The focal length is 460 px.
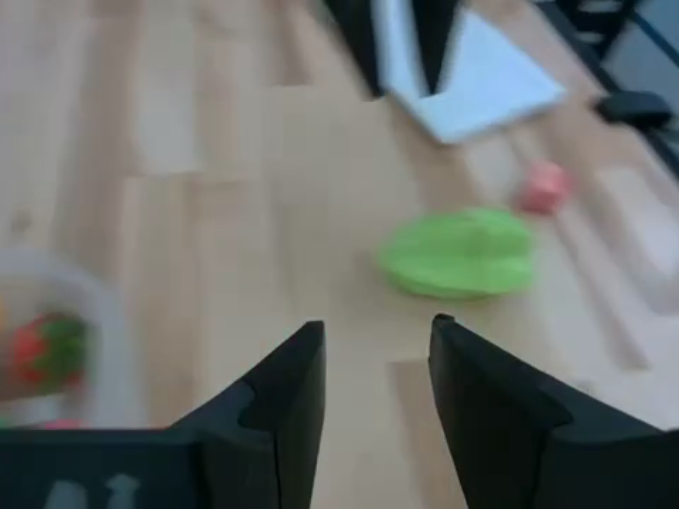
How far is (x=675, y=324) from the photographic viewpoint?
252mm

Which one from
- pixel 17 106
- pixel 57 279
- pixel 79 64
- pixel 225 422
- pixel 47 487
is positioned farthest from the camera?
pixel 79 64

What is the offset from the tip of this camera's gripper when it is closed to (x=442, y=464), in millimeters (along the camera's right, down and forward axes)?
(37, 73, 93)

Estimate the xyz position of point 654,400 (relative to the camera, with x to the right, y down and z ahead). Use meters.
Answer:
(0.156, 0.072, 0.226)

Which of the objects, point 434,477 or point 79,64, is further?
point 79,64

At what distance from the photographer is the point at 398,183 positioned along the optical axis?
0.977ft

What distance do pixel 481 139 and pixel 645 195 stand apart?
114 mm

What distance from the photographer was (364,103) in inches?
13.42

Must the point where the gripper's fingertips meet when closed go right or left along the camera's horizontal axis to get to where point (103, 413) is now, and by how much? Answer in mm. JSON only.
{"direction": "left", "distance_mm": 92}

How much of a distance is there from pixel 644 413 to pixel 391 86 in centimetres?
26.2

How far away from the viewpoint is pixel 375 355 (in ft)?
0.754

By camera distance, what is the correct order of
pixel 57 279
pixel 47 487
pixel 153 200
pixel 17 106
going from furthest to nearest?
pixel 17 106 → pixel 153 200 → pixel 57 279 → pixel 47 487

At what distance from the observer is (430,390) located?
8.71 inches

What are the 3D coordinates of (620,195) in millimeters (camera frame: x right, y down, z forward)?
(186, -39, 305)

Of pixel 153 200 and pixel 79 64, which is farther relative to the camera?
pixel 79 64

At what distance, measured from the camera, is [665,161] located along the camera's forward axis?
327 mm

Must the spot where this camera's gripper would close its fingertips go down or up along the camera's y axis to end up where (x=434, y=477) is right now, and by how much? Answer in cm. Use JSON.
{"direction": "down", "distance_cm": 7.7}

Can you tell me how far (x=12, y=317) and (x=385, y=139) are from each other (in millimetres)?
241

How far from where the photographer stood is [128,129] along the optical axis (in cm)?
30.9

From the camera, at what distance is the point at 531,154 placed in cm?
32.2

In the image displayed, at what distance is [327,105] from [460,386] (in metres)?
0.287

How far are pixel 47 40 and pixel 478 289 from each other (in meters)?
0.379

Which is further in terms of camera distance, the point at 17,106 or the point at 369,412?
the point at 17,106

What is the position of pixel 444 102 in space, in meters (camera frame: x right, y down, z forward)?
(0.077, -0.111, 0.336)

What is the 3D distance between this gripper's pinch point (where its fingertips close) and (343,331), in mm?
128

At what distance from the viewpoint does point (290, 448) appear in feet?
0.214

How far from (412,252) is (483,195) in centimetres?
9.5
